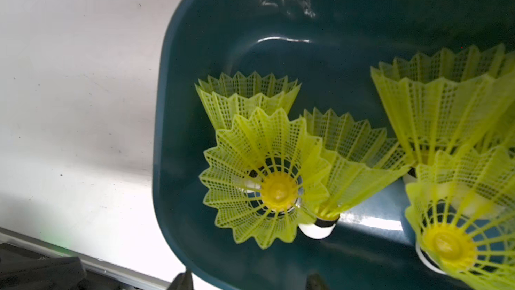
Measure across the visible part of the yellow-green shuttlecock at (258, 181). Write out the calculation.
Real size ~ 7.3 cm
Endpoints: (215, 218), (314, 136)
Apparent size = sqrt((314 - 215)**2 + (218 - 136)**2) = 129 px
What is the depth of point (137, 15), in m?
0.197
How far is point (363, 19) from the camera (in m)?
0.134
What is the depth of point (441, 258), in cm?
13.5
